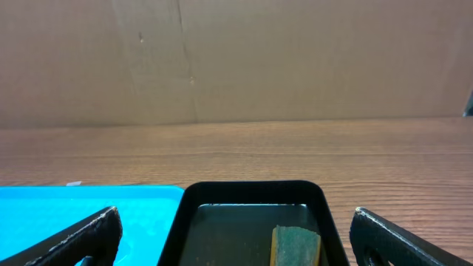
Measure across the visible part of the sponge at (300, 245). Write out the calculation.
True size ~ 4.8 cm
Opposite edges: (275, 245), (320, 245)
Apparent size = 320 - 275 = 45 px
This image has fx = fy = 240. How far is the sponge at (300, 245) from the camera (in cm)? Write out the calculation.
Distance = focal length * true size / apparent size = 240 * 4.8 / 45 = 25.6 cm
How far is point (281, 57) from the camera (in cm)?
55.6
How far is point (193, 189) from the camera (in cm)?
34.1
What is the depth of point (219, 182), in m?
0.345
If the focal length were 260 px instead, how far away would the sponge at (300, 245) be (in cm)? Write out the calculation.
Distance = focal length * true size / apparent size = 260 * 4.8 / 45 = 27.7 cm
